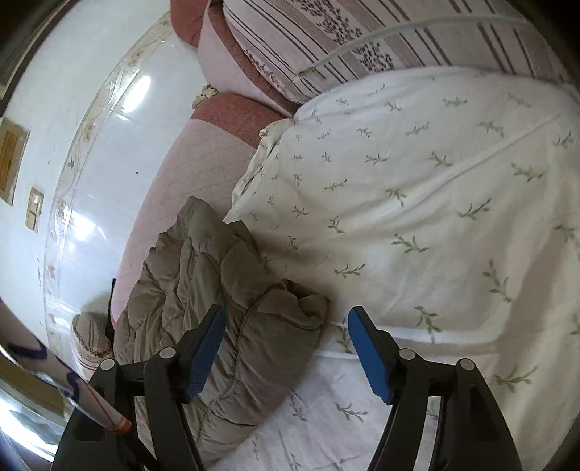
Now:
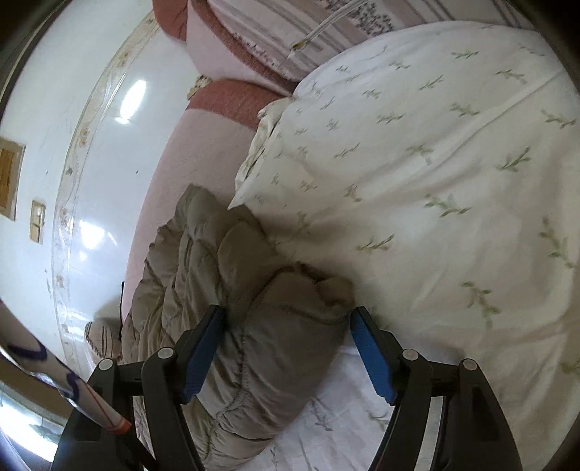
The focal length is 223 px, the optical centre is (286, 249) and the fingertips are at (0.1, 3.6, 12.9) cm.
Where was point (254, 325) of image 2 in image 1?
[249, 327]
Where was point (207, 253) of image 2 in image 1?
[210, 265]
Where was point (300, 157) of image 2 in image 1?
[295, 183]
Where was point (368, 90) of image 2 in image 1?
[361, 127]
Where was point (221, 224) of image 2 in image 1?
[224, 243]
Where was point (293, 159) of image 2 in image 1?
[288, 184]
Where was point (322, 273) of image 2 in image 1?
[305, 289]
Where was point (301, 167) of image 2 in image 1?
[294, 192]
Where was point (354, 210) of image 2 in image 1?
[336, 240]
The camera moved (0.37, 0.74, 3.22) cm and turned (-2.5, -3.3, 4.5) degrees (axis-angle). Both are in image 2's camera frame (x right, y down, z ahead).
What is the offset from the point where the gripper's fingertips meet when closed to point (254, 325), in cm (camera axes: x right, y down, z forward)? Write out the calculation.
Same point in image 1: (249, 327)
Lens distortion: small
Without the rotation = (249, 327) rotated by (2.5, 3.3, -4.5) degrees = (268, 318)
Disparity in x = 268 - 254 = 14 px
Pixels from centre = 268 - 286 = -18 px
Depth = (focal length · move right - pixels from centre · move ahead) / disparity = (223 · 0.37 - (-18) · 3.22) / 14 = (82.51 - (-57.96)) / 14 = 140.47 / 14 = 10.0 cm
Right of the camera ≈ -1.5 cm
Down from the camera ≈ 3.6 cm
From the fingertips = (right, down, depth) - fingertips = (-1.5, 3.6, 10.0) - (0.1, 3.6, 12.9) = (-1.6, 0.0, -2.9) cm
Is that point where the fingertips would close? maybe
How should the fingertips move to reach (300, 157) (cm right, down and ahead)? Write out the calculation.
Same point in image 1: (295, 183)
Lens distortion: too large to triangulate
Estimated depth ≈ 24.0 cm
Right of the camera ≈ 1.6 cm
Down from the camera ≈ -10.6 cm
From the fingertips = (right, down, depth) - fingertips = (1.6, -10.6, 24.0) - (0.1, 3.6, 12.9) = (1.5, -14.2, 11.1) cm
Is that point where the fingertips would close? no
